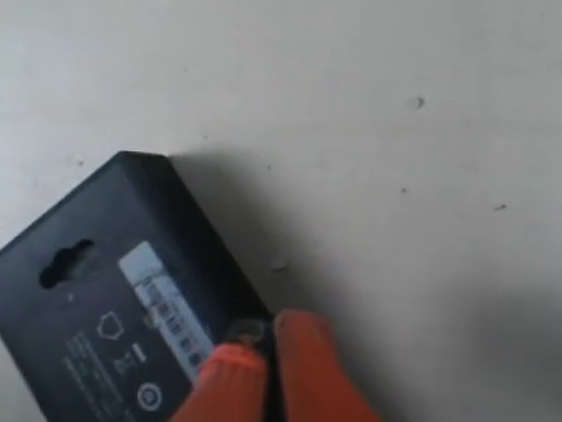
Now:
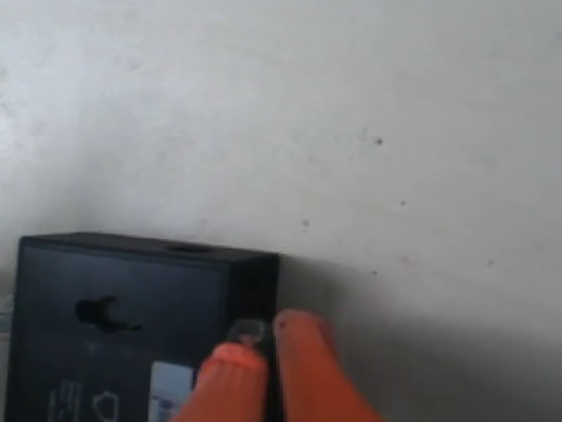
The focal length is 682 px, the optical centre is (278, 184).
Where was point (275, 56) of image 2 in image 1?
out of view
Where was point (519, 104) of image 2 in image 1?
[164, 121]
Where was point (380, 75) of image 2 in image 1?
[72, 114]
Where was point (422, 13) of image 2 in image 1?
[92, 64]
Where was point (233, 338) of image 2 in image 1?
on the gripper
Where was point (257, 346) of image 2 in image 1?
on the gripper
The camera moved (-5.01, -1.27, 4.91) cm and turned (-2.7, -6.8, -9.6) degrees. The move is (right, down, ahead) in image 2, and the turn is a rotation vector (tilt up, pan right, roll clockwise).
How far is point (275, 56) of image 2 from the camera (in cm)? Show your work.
Same point in image 1: out of view, so can't triangulate
Depth ≈ 15.1 cm
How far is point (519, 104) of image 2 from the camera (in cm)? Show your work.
Same point in image 1: (164, 121)
Lens distortion: small
Corrected for the turn = (164, 121) rotated by (2.7, 6.8, 9.6) degrees = (260, 78)
Disparity in x = 260 − 519 = -259 px
Pixels from centre = 260 − 278 = -18 px
Depth = (focal length × move right − pixels from centre × move ahead) ÷ disparity = (682 × (-5.01) − (-18) × 4.91) ÷ (-259) = (-3416.82 − (-88.38)) ÷ (-259) = -3328.44 ÷ (-259) = 12.9 cm
